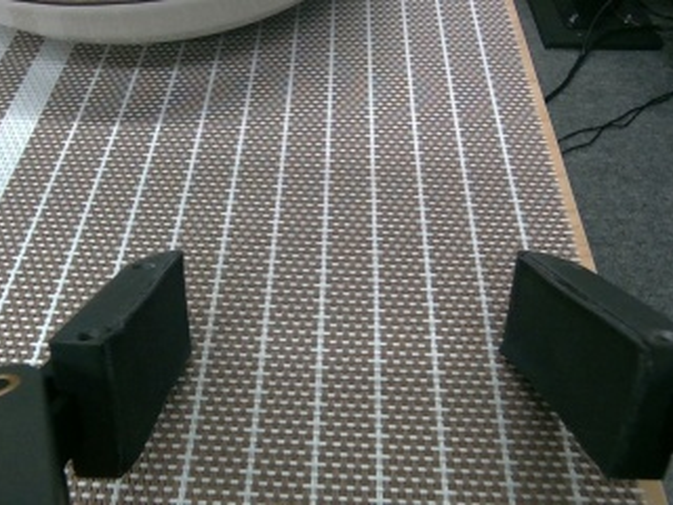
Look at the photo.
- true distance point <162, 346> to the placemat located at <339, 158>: 7.7 cm
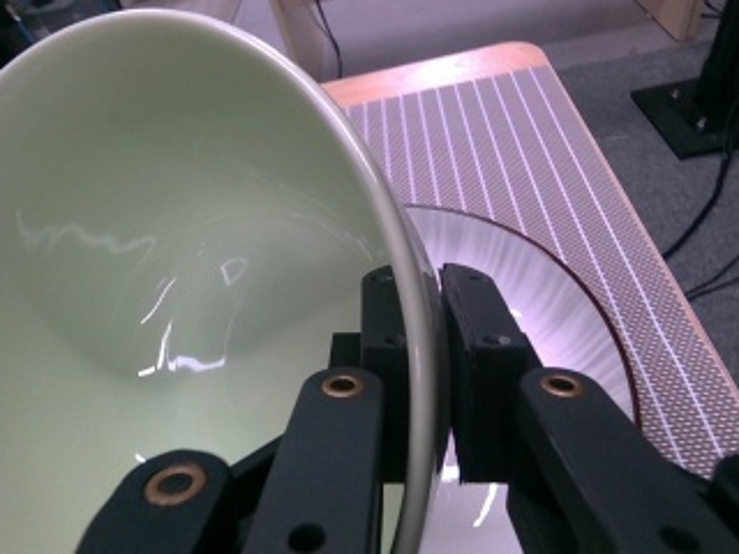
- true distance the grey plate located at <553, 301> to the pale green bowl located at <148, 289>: 14.7 cm
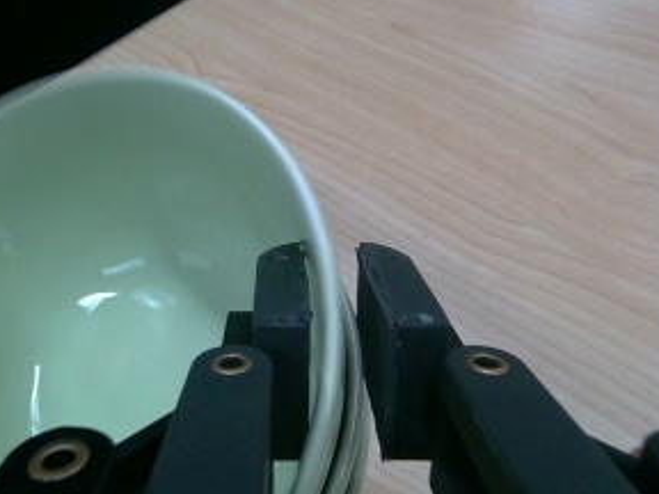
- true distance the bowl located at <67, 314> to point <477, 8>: 29.9 cm
